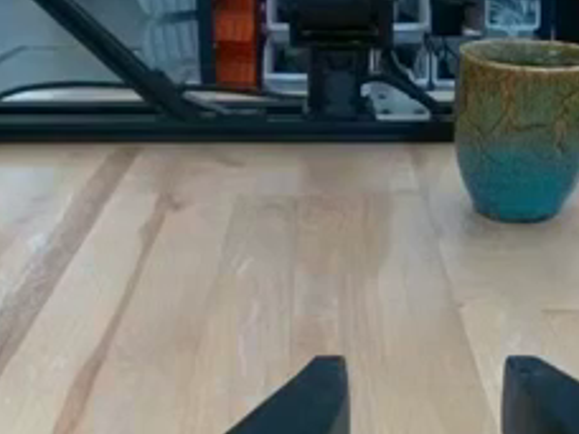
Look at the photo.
Question: How much more distant from the viewpoint is pixel [79, 153] than pixel [6, 354]? Use millimeters.
Answer: 299

Question: How much more distant from the viewpoint is pixel [521, 118] than pixel [394, 326]? Use millimeters.
Answer: 80

Question: Depth to pixel [270, 257], please. Use millimeters.
Answer: 531

Question: So how far is pixel [394, 326] from pixel [521, 118]? Use millimeters.
Answer: 175

Question: Pixel [290, 308]: more than 800mm from the lens or not? Reply YES or NO.
Answer: NO

Question: What's the z-distance of pixel [143, 315] from the camera? Use millimeters.
Answer: 464

